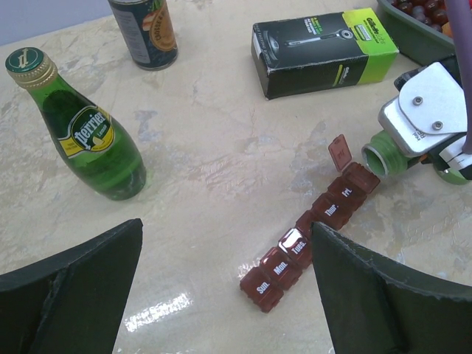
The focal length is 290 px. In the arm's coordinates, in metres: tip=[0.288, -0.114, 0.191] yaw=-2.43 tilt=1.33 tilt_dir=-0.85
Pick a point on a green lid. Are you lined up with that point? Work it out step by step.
Green lid: at (25, 59)
Spot straight below the gripper: (239, 281)
Error right in the image ≈ -0.140 m
Error up in the image ≈ 0.118 m
Image right, in the arm's axes = (cos(yaw), sin(yaw)) = (cos(-2.43), sin(-2.43)) = (-0.757, -0.653)
Image up, in the arm's axes = (-sin(yaw), cos(yaw)) = (0.653, -0.757)
Move = error right × image right + error up × image up = -0.140 × (-0.757, -0.653) + 0.118 × (0.653, -0.757) = (0.183, 0.002) m
Target = tip + move = (0.288, -0.114) + (0.183, 0.002) = (0.471, -0.112) m
Length of the move = √(0.183² + 0.002²) = 0.183 m
Lined up (within 0.02 m)? 0.183 ≥ 0.02, so no
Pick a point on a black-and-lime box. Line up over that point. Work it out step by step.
Black-and-lime box: at (341, 49)
Spot straight below the gripper: (239, 281)
Error right in the image ≈ 0.142 m
Error up in the image ≈ 0.286 m
Image right, in the arm's axes = (cos(yaw), sin(yaw)) = (cos(-2.43), sin(-2.43)) = (-0.757, -0.653)
Image up, in the arm's axes = (-sin(yaw), cos(yaw)) = (0.653, -0.757)
Move = error right × image right + error up × image up = 0.142 × (-0.757, -0.653) + 0.286 × (0.653, -0.757) = (0.079, -0.309) m
Target = tip + move = (0.288, -0.114) + (0.079, -0.309) = (0.367, -0.423) m
Length of the move = √(0.079² + (-0.309)²) = 0.319 m
Lined up before moving (within 0.02 m)? 0.319 ≥ 0.02, so no
